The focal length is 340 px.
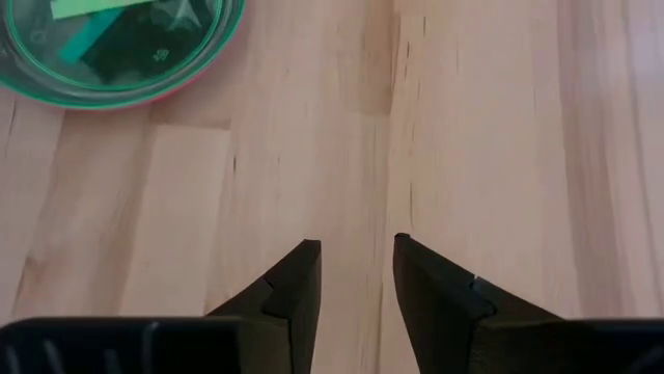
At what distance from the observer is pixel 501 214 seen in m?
0.193

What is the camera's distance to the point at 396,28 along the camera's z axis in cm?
21.2

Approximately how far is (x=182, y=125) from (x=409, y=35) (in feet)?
0.485

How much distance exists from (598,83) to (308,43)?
189 mm

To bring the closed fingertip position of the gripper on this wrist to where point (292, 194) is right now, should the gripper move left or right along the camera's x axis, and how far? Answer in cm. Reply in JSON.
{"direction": "left", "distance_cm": 3.1}

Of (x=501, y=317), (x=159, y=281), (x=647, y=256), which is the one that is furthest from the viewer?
(x=647, y=256)

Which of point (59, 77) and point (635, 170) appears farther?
point (635, 170)

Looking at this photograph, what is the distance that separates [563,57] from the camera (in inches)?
8.62

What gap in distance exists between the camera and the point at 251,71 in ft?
0.647

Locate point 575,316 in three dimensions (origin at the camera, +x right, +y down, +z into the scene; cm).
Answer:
(13.6, 7.0, 18.5)

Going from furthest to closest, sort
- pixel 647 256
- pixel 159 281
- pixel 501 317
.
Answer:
pixel 647 256
pixel 159 281
pixel 501 317

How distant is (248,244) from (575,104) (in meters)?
0.218

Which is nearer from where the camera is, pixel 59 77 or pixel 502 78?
pixel 59 77

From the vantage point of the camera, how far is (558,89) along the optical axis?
0.213 metres

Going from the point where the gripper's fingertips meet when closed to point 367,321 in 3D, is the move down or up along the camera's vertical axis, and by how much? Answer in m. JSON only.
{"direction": "down", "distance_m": 0.050}

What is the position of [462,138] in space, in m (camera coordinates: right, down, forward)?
(0.079, -0.030, 0.200)

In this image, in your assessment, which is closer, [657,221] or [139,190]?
[139,190]

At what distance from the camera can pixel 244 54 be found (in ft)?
0.653

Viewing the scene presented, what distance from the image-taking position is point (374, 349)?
171 mm

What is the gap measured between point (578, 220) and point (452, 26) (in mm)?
142

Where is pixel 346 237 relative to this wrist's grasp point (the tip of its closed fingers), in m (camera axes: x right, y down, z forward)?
(-0.002, 0.008, 0.073)

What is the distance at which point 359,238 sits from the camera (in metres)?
0.182

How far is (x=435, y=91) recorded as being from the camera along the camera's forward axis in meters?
0.205

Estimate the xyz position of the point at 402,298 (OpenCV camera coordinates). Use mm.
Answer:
(21, 32, 98)

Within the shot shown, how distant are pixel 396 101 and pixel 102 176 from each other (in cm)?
16.9

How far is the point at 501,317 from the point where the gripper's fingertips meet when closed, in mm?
55

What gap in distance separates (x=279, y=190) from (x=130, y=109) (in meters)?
0.095
